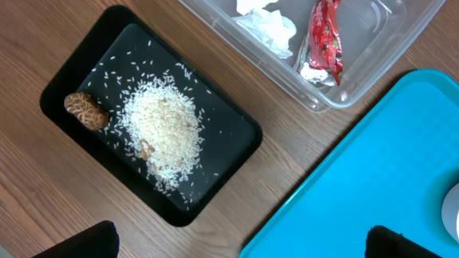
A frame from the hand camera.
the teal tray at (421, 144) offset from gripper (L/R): 256 millimeters to the right.
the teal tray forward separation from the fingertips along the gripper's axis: 264 millimeters.
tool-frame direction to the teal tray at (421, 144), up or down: Down.
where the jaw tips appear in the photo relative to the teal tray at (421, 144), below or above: Below.
